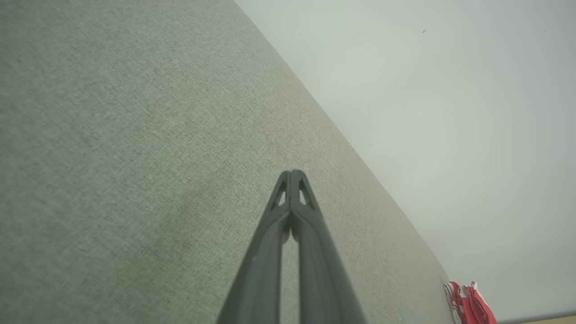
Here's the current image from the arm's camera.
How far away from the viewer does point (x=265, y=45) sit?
About 37.3 centimetres.
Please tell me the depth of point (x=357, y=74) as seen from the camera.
About 55.9 centimetres.
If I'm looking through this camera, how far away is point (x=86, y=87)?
About 13.1 centimetres.
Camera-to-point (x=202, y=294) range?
About 13.5 centimetres.
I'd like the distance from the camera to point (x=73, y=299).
About 9.3 centimetres.
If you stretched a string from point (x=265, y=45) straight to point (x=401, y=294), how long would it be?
About 44.7 centimetres.
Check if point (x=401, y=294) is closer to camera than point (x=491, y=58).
Yes.
